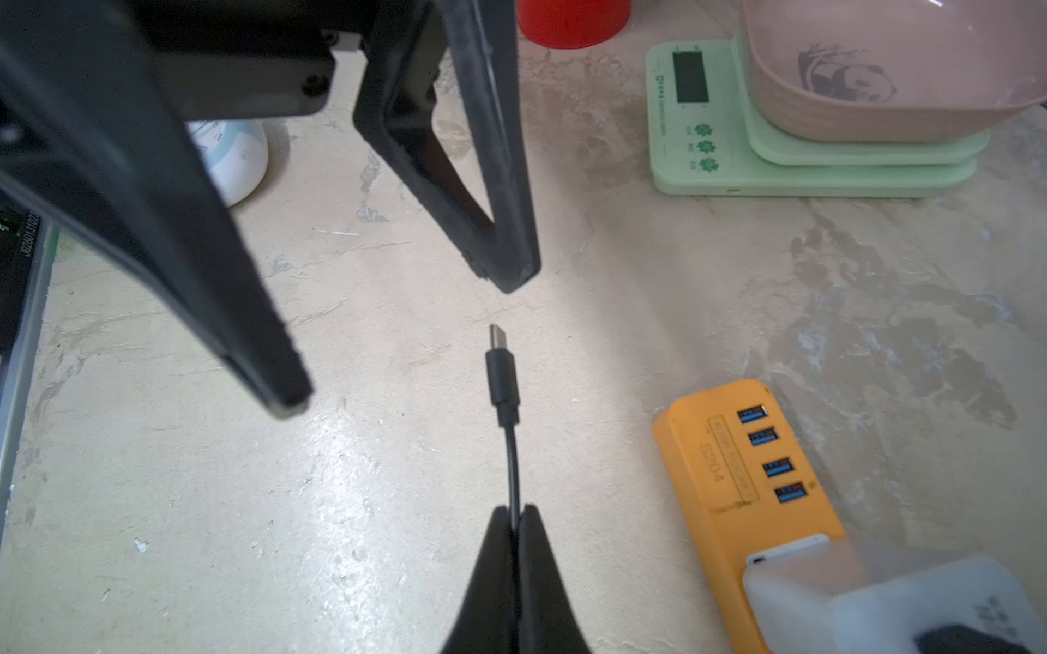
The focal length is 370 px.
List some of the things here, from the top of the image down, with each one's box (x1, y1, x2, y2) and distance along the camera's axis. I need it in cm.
- green kitchen scale: [646, 37, 989, 198]; 24.5 cm
- orange power strip: [653, 379, 845, 654]; 15.7 cm

